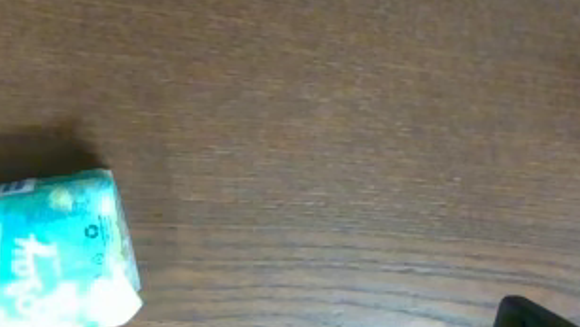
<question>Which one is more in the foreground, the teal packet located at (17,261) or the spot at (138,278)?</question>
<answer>teal packet located at (17,261)</answer>
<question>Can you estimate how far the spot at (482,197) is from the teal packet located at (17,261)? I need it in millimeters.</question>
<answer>176</answer>
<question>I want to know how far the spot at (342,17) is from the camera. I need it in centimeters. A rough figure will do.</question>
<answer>23</answer>
